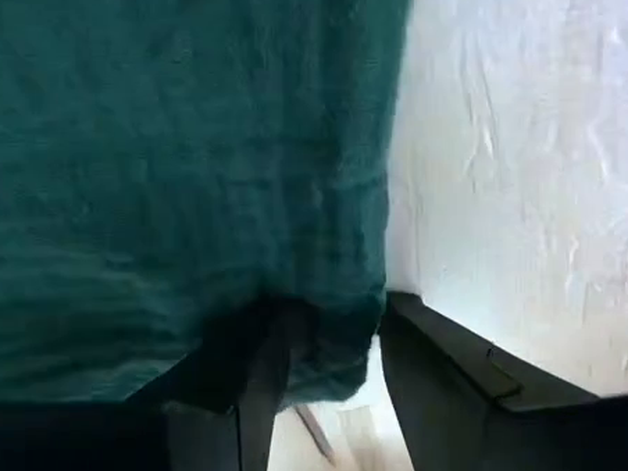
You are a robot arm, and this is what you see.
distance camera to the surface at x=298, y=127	3.1 inches.
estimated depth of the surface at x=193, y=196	3.3 inches.
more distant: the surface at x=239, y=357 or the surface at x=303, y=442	The surface at x=303, y=442.
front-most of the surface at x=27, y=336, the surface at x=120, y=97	The surface at x=120, y=97.
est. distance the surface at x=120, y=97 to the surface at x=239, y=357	1.9 inches.
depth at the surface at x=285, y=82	3.0 inches.
